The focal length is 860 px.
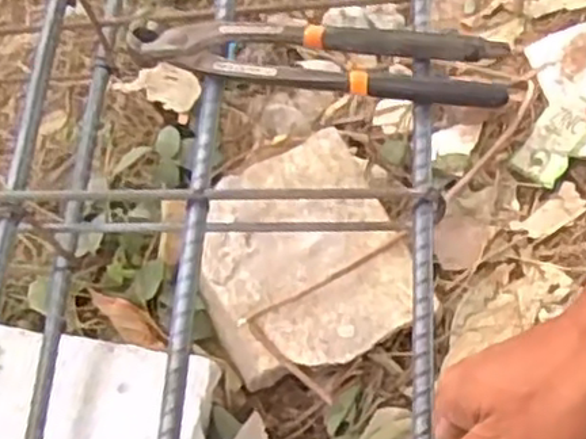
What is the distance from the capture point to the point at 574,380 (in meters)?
0.350

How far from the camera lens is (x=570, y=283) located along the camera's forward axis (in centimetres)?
61.3

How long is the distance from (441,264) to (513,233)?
63 mm

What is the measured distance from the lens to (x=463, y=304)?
2.003 ft

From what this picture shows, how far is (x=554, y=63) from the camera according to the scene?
0.685m

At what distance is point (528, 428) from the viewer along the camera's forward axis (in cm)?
36.1

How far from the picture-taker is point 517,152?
661mm

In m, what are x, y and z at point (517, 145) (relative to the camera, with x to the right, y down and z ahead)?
(0.176, -0.058, 0.662)

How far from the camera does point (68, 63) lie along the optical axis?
0.762 metres

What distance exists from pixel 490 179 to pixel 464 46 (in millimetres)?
177

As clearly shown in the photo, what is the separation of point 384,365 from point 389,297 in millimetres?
49

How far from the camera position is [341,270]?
60.3 cm

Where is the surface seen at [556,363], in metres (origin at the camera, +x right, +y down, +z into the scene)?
(0.112, 0.062, 0.355)

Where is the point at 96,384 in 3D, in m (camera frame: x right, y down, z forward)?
(-0.120, 0.103, 0.565)

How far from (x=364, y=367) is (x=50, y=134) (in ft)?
1.062

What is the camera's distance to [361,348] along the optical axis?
1.938ft
